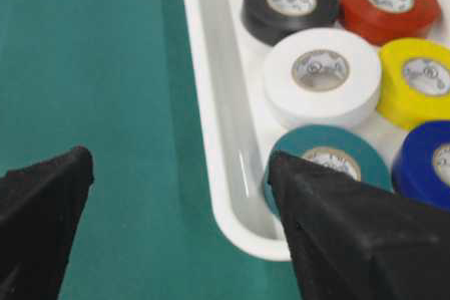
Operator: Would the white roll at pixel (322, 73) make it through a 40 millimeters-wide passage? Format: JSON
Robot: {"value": false}
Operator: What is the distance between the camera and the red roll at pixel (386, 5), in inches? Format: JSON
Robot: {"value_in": 19.0}
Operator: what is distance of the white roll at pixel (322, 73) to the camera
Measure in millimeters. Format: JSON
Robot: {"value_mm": 441}
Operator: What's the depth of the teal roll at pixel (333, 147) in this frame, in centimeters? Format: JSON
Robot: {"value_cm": 38.9}
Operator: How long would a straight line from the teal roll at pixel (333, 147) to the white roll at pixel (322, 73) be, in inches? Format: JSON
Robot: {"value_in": 2.8}
